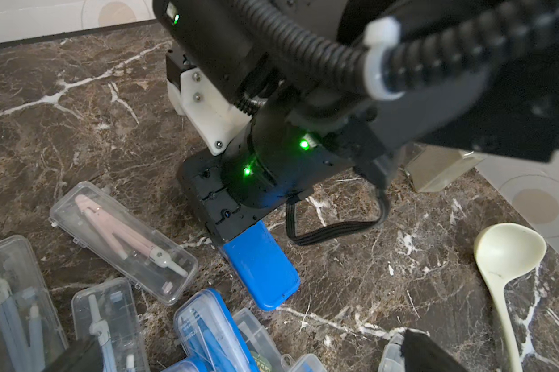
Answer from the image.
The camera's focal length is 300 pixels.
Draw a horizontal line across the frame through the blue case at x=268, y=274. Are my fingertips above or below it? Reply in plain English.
In the frame, the fingertips are below the blue case at x=268, y=274.
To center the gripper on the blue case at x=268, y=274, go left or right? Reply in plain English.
From the hand's current position, the blue case at x=268, y=274 is to the right.
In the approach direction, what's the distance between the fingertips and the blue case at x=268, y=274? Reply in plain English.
Along the tool axis, the blue case at x=268, y=274 sits beyond the tool tip by 15.2 centimetres.
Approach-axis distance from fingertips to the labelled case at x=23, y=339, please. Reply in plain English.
The forward offset of the labelled case at x=23, y=339 from the gripper's fingertips along the gripper's pointing direction is 8.8 centimetres.
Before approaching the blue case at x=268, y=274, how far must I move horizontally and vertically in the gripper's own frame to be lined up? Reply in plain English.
The in-plane displacement from the gripper axis to the blue case at x=268, y=274 amounts to 1.6 centimetres right and 11.1 centimetres down.
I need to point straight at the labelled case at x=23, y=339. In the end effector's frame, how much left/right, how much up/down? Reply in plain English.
In the end effector's frame, pointing the fingers straight at the labelled case at x=23, y=339 calls for a shift of 17.0 centimetres left and 11.2 centimetres down.
